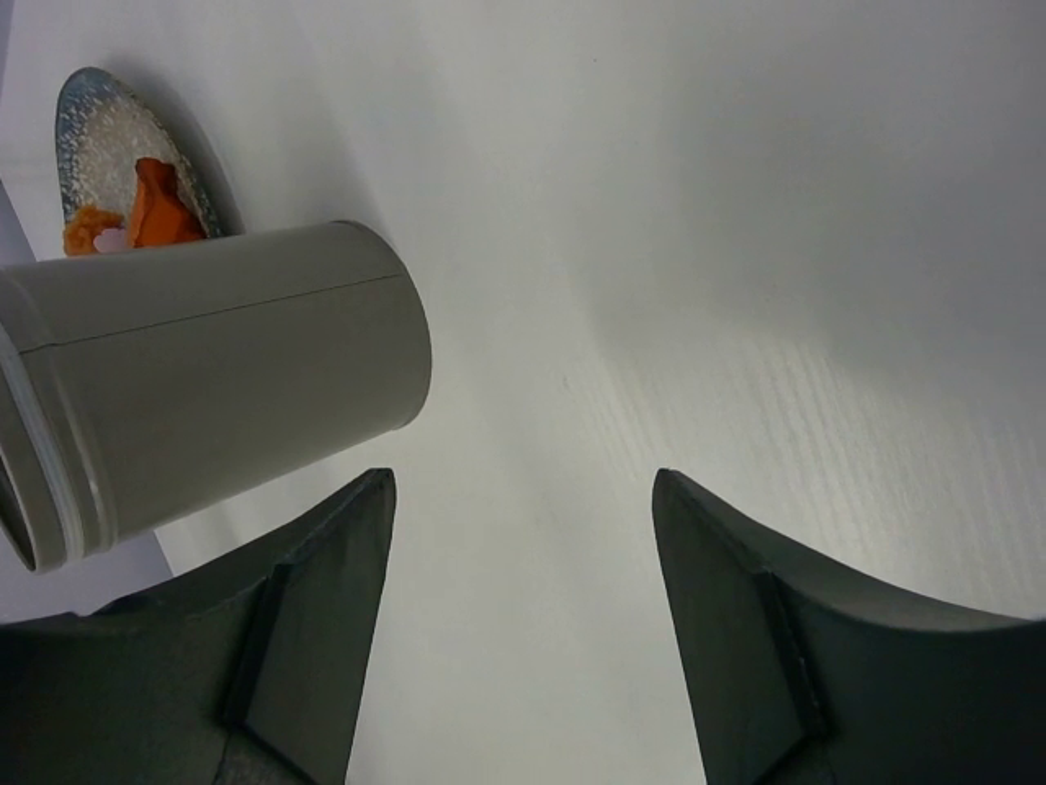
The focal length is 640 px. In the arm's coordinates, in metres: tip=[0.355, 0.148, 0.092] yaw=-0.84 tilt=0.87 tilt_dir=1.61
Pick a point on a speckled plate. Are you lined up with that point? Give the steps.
Speckled plate: pixel (107, 130)
Going straight down, the gripper lands at: (693, 393)
Offset right in the picture ≈ -0.433 m
Offset up in the picture ≈ 0.090 m
Picture right, in the arm's axes = (cos(yaw), sin(yaw)) = (cos(-0.84), sin(-0.84)) = (0.667, -0.745)
Picture up, in the arm's axes = (-sin(yaw), cos(yaw)) = (0.745, 0.667)
Move = offset right · picture right + offset up · picture up = -0.433 · (0.667, -0.745) + 0.090 · (0.745, 0.667) = (-0.222, 0.383) m
New position = tip + move = (0.355, 0.148) + (-0.222, 0.383) = (0.133, 0.531) m
Distance to move = √((-0.222)² + 0.383²) = 0.443 m
Lined up (within 0.02 m)? 0.443 ≥ 0.02, so no
